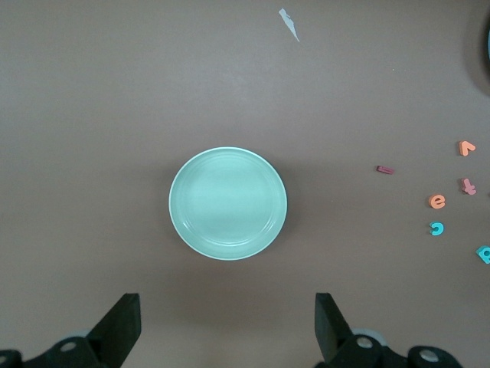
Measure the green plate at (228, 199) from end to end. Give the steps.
True size ~ 19.5 cm
Endpoints: (169, 203), (286, 203)
Size in pixels = 286 - 169 = 117 px
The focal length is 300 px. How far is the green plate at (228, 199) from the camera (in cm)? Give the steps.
Distance from the camera = focal length * true size / size in pixels = 300 * 19.5 / 117 = 50.0 cm
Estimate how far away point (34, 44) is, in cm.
45.7
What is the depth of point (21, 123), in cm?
48.4
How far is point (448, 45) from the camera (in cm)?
46.6
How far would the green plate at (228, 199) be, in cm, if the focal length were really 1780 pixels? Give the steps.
Distance from the camera = focal length * true size / size in pixels = 1780 * 19.5 / 117 = 296.7 cm
